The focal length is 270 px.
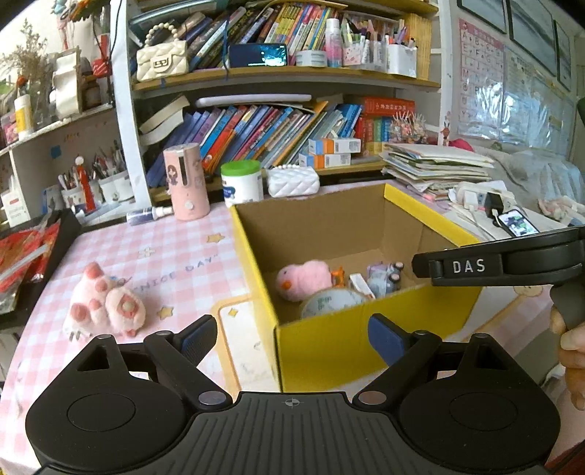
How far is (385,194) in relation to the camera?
407 mm

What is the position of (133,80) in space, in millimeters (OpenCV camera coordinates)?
(-380, -407, 469)

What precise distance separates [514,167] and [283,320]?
5.079 ft

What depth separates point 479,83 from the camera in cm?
104.2

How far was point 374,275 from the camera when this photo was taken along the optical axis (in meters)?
0.34

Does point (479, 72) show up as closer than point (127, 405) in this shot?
No

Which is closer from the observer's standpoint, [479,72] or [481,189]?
[481,189]

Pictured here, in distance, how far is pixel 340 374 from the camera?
0.23m

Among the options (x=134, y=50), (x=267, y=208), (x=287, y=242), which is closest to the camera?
(x=267, y=208)

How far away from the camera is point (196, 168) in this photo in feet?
1.79

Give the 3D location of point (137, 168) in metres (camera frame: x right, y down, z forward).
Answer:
(-0.375, -0.202, 0.555)

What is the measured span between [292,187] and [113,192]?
563mm

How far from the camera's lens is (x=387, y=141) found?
88.8cm

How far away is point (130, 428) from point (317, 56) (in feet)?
2.49

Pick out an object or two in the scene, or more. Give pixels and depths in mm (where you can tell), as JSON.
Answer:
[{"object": "pink checked worktop", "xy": [176, 256], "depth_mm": 466}, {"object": "pink paw plush", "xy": [104, 305], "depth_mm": 273}, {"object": "cardboard box", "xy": [366, 344]}]

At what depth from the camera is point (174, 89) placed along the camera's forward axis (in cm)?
55.4

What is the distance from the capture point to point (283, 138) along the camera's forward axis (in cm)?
73.4

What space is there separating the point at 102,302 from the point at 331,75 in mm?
734
